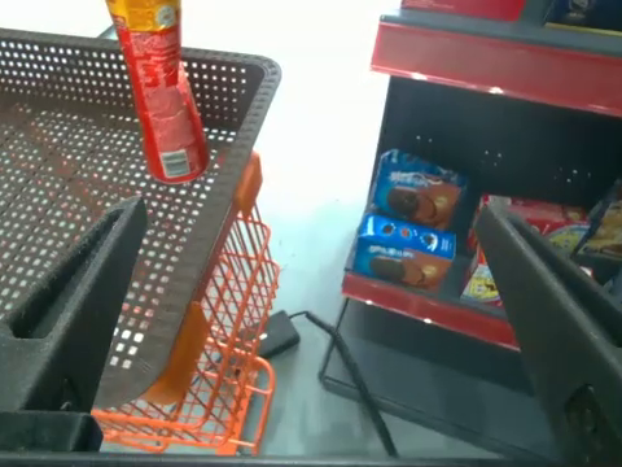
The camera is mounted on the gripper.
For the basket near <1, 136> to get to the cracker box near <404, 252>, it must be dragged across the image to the right.
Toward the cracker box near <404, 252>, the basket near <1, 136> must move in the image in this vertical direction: down.
